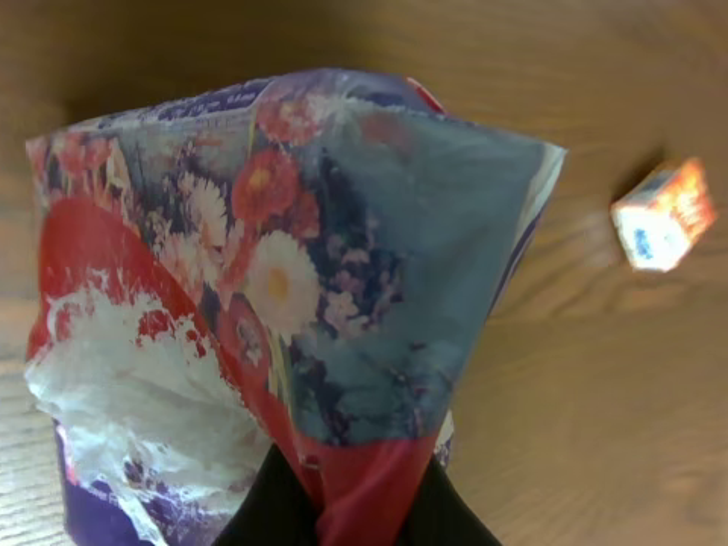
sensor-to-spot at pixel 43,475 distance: 161 mm
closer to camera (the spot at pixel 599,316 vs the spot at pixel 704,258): The spot at pixel 599,316
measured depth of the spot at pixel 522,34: 287 mm
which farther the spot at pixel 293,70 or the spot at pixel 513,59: The spot at pixel 513,59
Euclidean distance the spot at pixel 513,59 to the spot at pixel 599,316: 198 mm
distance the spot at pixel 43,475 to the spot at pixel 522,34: 315 mm
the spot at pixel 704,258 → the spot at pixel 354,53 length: 422 mm
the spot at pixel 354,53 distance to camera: 219 mm
